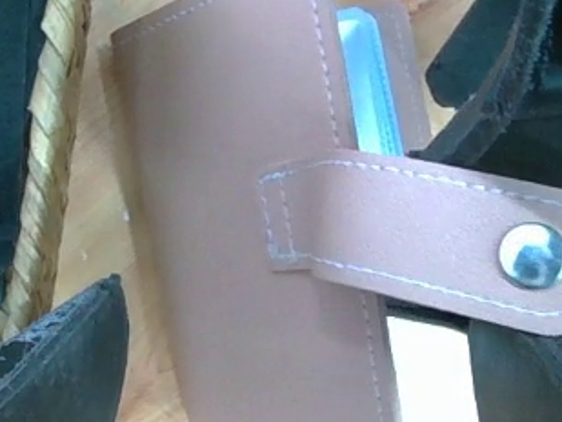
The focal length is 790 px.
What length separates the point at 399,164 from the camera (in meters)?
0.122

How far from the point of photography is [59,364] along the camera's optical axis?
10.6 centimetres

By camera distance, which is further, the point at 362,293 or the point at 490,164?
the point at 362,293

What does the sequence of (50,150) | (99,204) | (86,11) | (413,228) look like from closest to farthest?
(413,228) → (50,150) → (86,11) → (99,204)

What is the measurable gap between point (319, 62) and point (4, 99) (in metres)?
0.088

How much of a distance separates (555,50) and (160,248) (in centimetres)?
12.0

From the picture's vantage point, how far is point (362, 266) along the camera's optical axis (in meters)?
0.126

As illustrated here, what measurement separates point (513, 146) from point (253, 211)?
2.49 inches

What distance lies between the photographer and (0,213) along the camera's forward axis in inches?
7.61

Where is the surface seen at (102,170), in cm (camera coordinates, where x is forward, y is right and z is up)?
(20.8, -4.7, 1.1)

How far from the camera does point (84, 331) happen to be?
0.390 feet

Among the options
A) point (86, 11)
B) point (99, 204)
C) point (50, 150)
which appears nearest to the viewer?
point (50, 150)

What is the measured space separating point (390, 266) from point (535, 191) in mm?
25

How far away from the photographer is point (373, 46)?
0.210 meters

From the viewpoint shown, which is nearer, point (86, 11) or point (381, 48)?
point (86, 11)

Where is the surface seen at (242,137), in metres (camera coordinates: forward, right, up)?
(0.166, -0.008, 0.016)

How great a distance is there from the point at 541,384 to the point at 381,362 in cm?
4.9

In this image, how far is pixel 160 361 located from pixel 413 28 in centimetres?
11.9

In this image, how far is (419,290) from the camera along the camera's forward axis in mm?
121

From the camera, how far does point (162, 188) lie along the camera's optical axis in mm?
189

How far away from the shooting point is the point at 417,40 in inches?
9.03

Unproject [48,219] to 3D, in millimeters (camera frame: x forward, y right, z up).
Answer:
(157, -46, -2)

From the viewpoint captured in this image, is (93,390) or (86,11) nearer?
(93,390)
